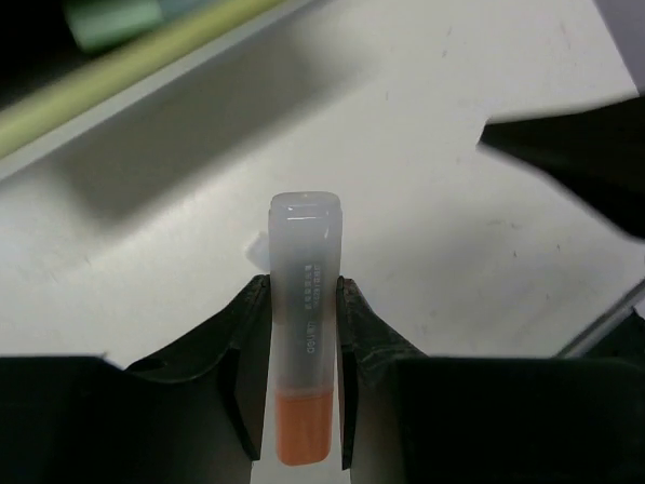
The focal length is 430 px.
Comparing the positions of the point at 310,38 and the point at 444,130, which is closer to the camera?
the point at 310,38

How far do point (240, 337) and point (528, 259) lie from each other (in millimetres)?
377

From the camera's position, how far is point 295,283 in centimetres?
13.6

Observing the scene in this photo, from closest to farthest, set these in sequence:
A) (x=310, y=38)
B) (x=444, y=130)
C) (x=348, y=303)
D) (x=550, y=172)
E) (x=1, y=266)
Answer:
1. (x=348, y=303)
2. (x=550, y=172)
3. (x=1, y=266)
4. (x=310, y=38)
5. (x=444, y=130)

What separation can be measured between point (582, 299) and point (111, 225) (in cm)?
43.1

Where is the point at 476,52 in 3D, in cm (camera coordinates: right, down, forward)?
(14.6, -17.8, 39.6)

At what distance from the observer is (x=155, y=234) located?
12.45 inches

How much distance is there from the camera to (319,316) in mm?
141

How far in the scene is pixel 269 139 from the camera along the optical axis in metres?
0.34

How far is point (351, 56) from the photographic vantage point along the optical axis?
36.3 centimetres

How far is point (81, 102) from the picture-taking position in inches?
7.01

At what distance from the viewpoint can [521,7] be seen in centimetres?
41.2

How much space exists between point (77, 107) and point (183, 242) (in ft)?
0.51

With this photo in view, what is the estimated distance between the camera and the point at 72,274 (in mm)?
301

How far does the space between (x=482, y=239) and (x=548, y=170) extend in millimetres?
230

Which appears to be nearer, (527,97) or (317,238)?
(317,238)

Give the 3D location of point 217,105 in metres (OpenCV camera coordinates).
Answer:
(-0.082, -0.108, 0.332)

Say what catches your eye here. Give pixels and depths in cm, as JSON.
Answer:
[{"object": "mint marker", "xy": [119, 14], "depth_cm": 22.0}, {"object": "orange marker", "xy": [304, 334], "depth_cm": 14.1}, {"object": "drawer", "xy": [145, 69], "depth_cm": 18.5}]
